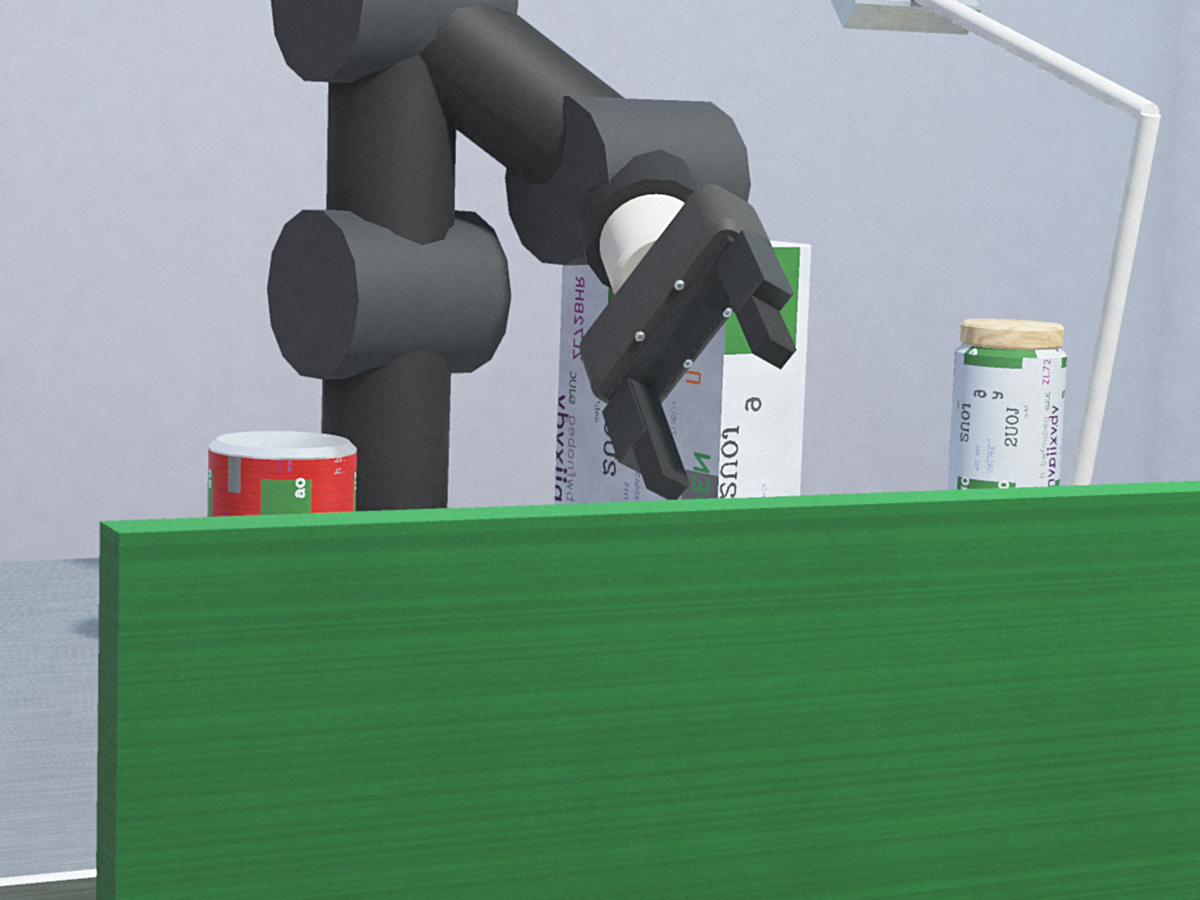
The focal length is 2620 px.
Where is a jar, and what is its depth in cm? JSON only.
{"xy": [1007, 405], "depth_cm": 173.4}
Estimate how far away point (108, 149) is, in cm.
390.1
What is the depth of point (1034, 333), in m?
1.731
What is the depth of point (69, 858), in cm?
96.5
